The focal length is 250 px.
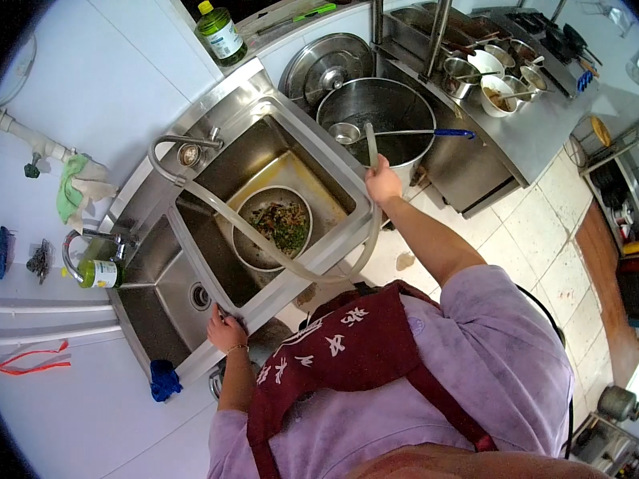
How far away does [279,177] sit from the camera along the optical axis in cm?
88.6

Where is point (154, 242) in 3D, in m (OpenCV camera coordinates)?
(-0.659, 0.003, 0.819)

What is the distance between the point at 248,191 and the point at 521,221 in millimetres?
1721

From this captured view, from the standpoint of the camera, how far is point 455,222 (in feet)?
4.524

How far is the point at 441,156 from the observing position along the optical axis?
103.0cm

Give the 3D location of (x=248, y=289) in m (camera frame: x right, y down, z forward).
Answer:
(-0.264, 0.181, 0.871)

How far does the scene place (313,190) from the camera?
33.32 inches

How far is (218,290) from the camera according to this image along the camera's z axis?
602 mm

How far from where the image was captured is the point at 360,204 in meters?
0.572

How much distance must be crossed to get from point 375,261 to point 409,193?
1.553 ft

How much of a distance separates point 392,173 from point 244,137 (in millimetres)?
471

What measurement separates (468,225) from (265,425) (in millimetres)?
1558

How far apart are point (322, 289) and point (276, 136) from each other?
93.1 centimetres

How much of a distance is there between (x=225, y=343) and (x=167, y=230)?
0.530 meters

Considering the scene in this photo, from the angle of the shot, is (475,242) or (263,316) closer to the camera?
(263,316)

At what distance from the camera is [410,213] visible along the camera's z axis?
1.431ft

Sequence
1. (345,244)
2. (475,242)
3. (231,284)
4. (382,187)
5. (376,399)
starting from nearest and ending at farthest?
(376,399) → (382,187) → (345,244) → (231,284) → (475,242)

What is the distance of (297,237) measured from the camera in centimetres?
83.0

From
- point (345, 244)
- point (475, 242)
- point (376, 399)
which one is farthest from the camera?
point (475, 242)

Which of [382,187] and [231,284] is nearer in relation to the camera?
[382,187]

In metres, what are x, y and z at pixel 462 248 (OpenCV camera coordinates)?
(0.224, 0.013, 0.340)

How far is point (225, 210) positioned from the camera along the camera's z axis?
0.516 metres

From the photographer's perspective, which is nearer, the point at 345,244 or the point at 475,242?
the point at 345,244
